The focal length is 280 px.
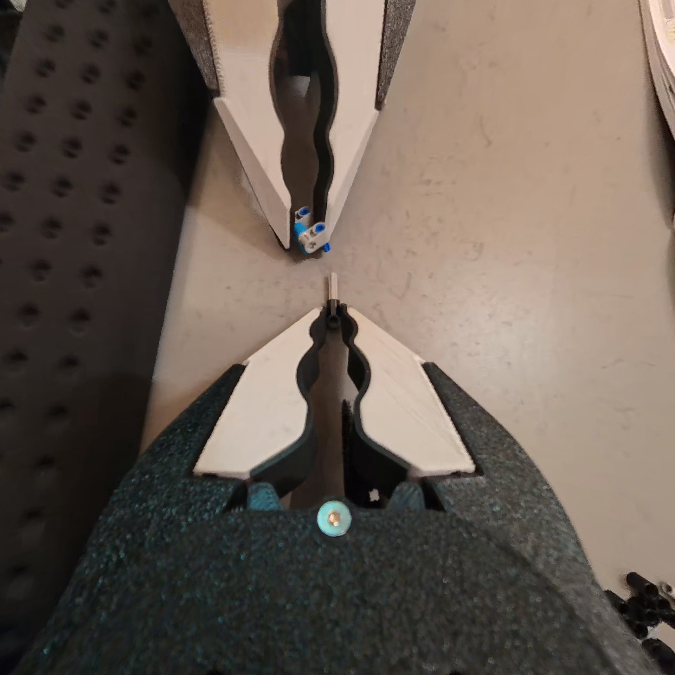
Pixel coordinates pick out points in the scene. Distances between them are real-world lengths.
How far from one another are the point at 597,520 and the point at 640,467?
3.7 cm

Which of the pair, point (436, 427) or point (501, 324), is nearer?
point (436, 427)

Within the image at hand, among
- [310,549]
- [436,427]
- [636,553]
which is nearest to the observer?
[310,549]

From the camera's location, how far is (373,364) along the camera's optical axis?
0.309 ft

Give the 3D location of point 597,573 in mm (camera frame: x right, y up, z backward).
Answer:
(130, -118, -142)

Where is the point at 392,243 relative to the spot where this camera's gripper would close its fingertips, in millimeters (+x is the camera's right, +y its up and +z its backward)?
(32, 39, -10)

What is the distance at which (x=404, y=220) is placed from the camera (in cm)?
16.5

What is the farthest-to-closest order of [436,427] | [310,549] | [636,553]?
[636,553] → [436,427] → [310,549]

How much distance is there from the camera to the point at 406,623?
0.131ft

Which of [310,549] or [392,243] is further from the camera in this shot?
[392,243]

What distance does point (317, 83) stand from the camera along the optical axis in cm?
16.8

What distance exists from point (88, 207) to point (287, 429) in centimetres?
15.5

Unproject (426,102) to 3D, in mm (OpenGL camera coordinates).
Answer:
(55, 145, -175)

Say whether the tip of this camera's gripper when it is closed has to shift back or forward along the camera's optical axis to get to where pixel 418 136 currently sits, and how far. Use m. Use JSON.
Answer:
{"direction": "forward", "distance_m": 0.019}

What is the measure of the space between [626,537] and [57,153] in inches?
13.65

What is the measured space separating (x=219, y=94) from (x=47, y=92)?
0.392ft

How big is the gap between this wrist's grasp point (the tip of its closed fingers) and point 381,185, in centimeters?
8.0

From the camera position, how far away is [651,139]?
0.572ft

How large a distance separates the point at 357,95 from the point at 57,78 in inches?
6.28

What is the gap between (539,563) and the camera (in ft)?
0.161

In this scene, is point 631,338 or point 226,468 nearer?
point 226,468

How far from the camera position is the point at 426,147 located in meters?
0.171

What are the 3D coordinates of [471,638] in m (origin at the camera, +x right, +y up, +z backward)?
(0.018, -0.041, -0.039)

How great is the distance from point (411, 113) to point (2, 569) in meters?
0.302

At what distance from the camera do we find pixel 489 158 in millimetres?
171

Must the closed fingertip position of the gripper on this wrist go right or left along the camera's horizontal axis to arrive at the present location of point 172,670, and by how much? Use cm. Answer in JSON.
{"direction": "left", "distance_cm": 2.0}

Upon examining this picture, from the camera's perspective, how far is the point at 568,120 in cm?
17.5
